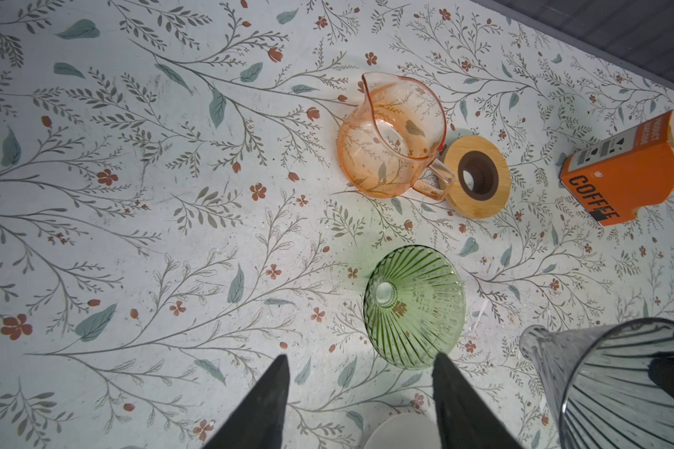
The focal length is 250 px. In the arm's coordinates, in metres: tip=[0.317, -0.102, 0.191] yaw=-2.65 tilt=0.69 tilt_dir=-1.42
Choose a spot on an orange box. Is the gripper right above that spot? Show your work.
Orange box: pixel (620, 175)
Spot straight below the gripper: (310, 308)
Gap right in the image ≈ 0.392 m
Gap up in the image ≈ 0.152 m
Image right, in the arm's axes = (cos(yaw), sin(yaw)) = (cos(-2.65), sin(-2.65)) = (-0.882, -0.472)
Image up, in the arm's axes = (-sin(yaw), cos(yaw)) = (0.472, -0.882)
Move = gap right * image right + gap up * image up = 0.392 * (-0.882, -0.472) + 0.152 * (0.472, -0.882) = (-0.274, -0.319) m
New position = tip + move = (0.317, -0.102) + (-0.274, -0.319) = (0.043, -0.421) m
Length of the move = sqrt((-0.274)^2 + (-0.319)^2) = 0.421 m
Lined up (within 0.02 m)? 0.421 >= 0.02, so no
